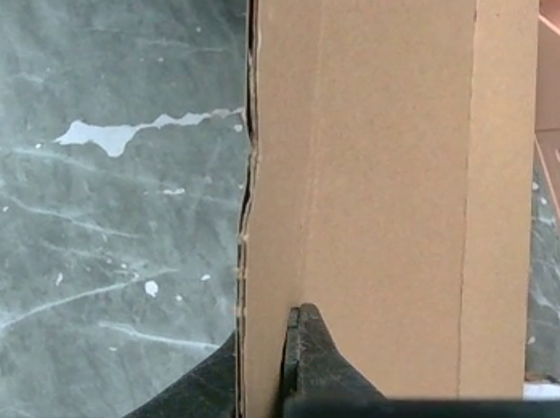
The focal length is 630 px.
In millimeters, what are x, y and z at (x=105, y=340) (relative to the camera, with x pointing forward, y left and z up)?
(334, 92, -70)

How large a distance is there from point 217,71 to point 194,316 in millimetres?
131

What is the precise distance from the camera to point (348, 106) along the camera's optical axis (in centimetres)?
15.7

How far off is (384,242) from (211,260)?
18.7 cm

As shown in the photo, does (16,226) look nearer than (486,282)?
No

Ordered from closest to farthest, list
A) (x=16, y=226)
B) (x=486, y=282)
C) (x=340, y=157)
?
(x=340, y=157), (x=486, y=282), (x=16, y=226)

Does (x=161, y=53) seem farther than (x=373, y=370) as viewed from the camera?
Yes

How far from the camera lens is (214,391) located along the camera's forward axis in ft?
0.302

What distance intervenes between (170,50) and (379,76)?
19.6cm

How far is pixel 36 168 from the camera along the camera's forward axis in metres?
0.325

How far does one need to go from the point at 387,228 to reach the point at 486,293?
0.040 meters

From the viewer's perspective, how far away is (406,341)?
171 millimetres

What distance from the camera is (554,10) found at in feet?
1.167

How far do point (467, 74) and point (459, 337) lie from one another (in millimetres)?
73

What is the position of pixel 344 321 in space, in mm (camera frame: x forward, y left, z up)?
(163, -17, -29)

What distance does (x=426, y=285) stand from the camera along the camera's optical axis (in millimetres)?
172

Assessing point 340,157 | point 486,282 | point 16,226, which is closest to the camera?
point 340,157

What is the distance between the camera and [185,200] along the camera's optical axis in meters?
0.336

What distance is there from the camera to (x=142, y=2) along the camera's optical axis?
327mm

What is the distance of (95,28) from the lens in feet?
1.066

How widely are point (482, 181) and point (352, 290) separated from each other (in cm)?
4.8

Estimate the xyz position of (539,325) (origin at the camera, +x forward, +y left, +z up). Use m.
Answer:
(0.372, -0.158, -0.071)
